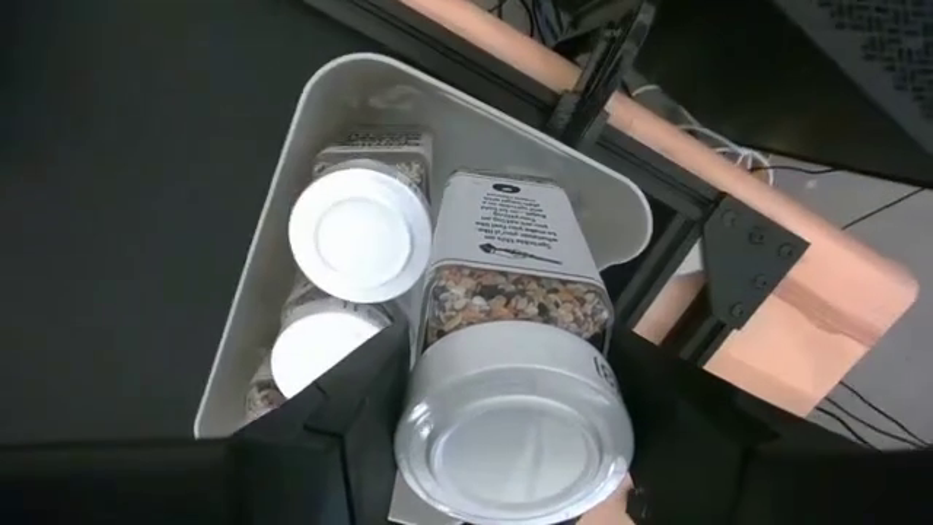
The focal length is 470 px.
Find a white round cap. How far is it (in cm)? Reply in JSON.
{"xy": [516, 439], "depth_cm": 8.7}
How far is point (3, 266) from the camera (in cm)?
26.0
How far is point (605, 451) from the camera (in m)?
0.09
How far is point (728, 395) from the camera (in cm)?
7.3
